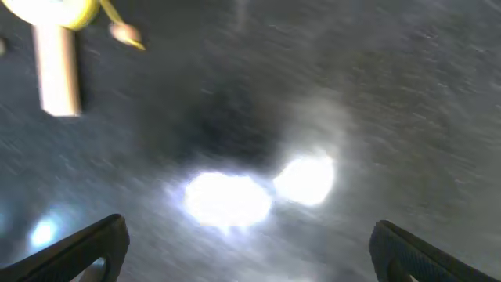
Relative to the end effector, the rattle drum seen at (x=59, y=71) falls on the left.
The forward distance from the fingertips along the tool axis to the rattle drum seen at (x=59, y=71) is 7.9 centimeters.
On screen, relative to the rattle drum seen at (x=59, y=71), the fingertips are lower.
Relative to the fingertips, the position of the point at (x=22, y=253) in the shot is lower.
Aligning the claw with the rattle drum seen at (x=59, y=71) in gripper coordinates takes 11.5 centimeters left and 4.0 centimeters up.
